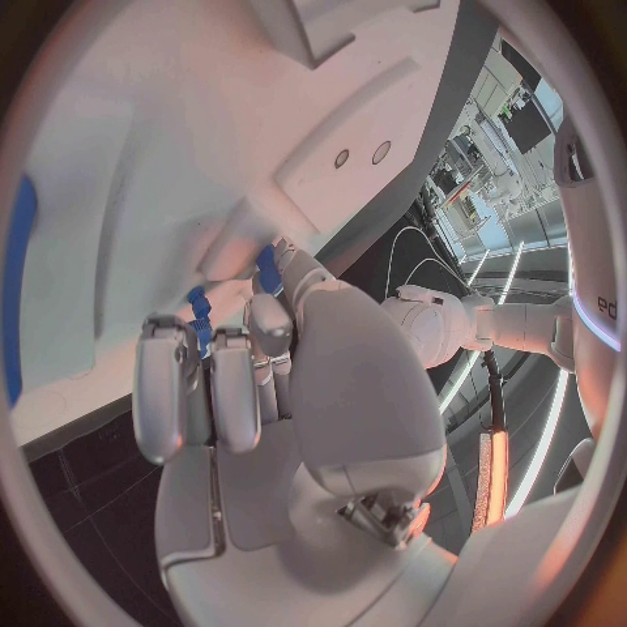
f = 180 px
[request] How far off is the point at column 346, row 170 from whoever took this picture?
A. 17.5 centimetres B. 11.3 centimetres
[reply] B
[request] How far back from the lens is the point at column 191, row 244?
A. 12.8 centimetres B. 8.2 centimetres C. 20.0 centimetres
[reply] B
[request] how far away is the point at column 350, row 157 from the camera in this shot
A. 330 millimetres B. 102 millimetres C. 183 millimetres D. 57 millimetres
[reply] B
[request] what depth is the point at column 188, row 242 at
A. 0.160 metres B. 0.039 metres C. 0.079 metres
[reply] C
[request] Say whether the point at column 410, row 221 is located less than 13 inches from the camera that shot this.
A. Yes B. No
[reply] B
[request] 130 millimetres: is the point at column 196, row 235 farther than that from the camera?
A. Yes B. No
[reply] B
